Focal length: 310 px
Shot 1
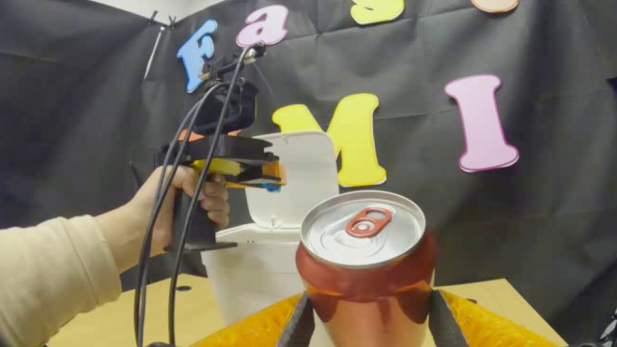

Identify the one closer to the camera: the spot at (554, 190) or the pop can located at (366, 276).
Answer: The pop can located at (366, 276)
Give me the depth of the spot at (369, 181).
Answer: About 33.4 in
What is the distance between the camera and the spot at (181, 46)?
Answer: About 48.5 in
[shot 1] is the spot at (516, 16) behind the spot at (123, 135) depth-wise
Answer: No
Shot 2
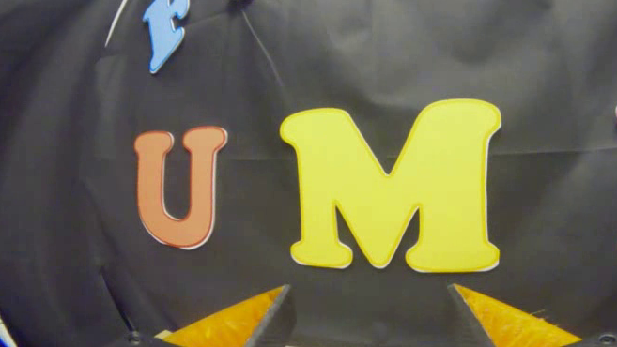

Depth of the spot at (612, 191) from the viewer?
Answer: About 10.6 in
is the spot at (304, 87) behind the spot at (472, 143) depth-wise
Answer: Yes
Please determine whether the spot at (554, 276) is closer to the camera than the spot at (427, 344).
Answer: Yes
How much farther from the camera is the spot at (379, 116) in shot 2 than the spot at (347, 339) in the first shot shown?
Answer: 12.6 in
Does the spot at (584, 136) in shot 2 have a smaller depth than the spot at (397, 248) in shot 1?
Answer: No
